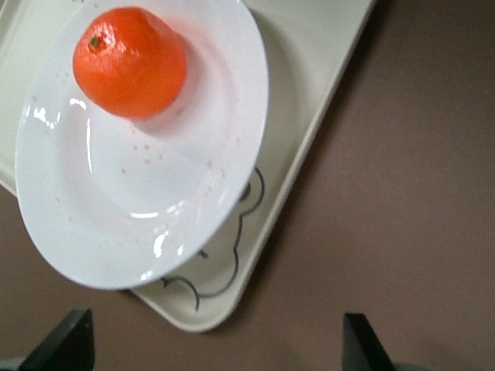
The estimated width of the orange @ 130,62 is 3 inches.
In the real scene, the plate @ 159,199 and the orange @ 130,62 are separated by 4 inches, point to point.
